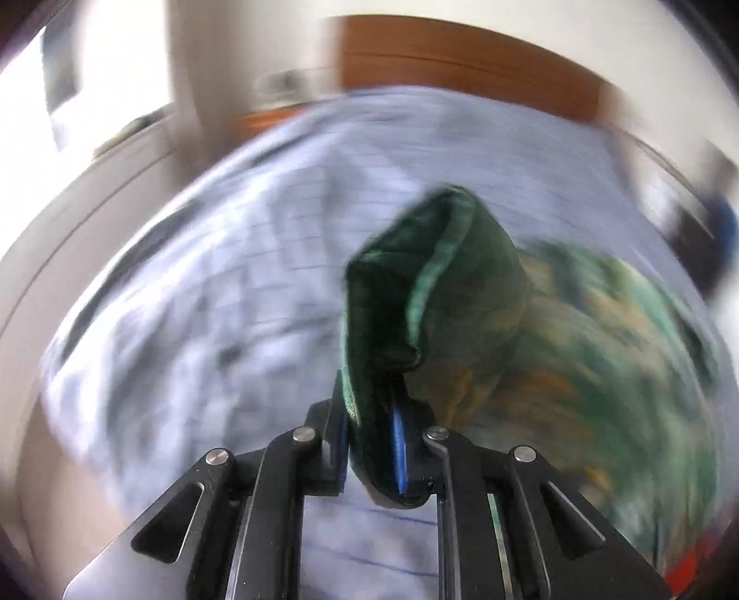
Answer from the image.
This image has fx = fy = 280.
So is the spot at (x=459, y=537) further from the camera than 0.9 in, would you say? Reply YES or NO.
YES
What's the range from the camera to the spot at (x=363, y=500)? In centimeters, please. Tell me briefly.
In camera coordinates, the spot at (x=363, y=500) has a depth of 20.4 cm.
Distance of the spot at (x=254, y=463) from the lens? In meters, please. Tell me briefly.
Seen from the camera, the spot at (x=254, y=463) lies at a depth of 0.065 m.
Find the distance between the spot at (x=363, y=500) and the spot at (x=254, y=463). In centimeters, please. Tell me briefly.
The distance of the spot at (x=363, y=500) from the spot at (x=254, y=463) is about 18.8 cm.
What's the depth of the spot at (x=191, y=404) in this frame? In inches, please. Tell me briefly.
The depth of the spot at (x=191, y=404) is 8.9 in.
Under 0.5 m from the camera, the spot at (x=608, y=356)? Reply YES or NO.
YES
